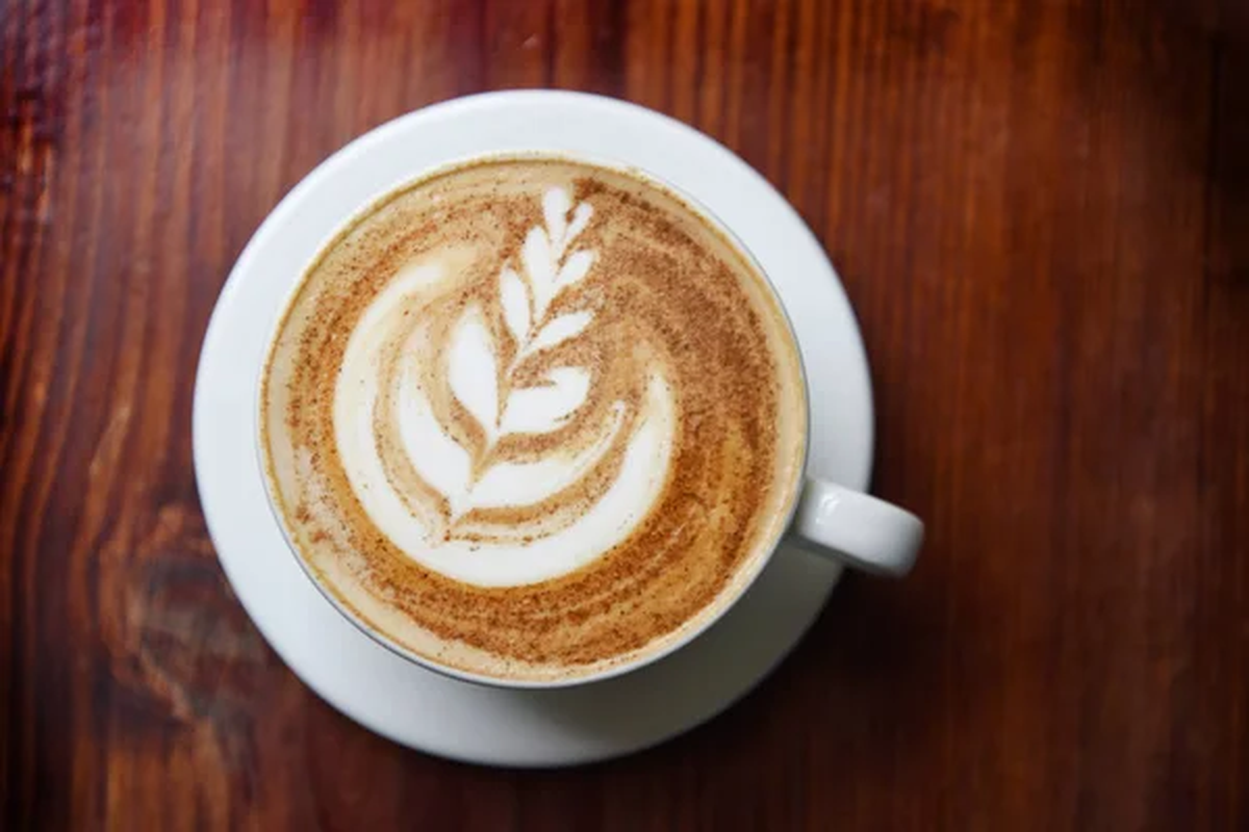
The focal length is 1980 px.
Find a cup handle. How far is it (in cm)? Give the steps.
Location: (856, 529)
Edge pixels: (798, 508), (919, 552)
Span in the image = sqrt((919 - 798)^2 + (552 - 508)^2) = 129 px
Actual span ≈ 2.6 cm
Depth = focal length * actual span / span in the image = 1980 * 2.6 / 129 = 39.9 cm
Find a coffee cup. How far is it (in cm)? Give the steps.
Location: (546, 421)
Edge pixels: (271, 352), (921, 527)
Span in the image = sqrt((921 - 271)^2 + (527 - 352)^2) = 673 px
Actual span ≈ 13.7 cm
Depth = focal length * actual span / span in the image = 1980 * 13.7 / 673 = 40.3 cm
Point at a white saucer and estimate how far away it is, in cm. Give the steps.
Location: (413, 685)
Edge pixels: (444, 754), (606, 98)
Span in the image = sqrt((606 - 444)^2 + (754 - 98)^2) = 676 px
Actual span ≈ 14.7 cm
Depth = focal length * actual span / span in the image = 1980 * 14.7 / 676 = 43.1 cm
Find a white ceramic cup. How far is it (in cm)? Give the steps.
Location: (806, 512)
Edge pixels: (257, 406), (919, 531)
Span in the image = sqrt((919 - 257)^2 + (531 - 406)^2) = 674 px
Actual span ≈ 13.5 cm
Depth = focal length * actual span / span in the image = 1980 * 13.5 / 674 = 39.7 cm
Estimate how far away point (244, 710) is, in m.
0.450
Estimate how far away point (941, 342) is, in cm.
46.0
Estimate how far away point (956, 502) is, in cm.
45.8
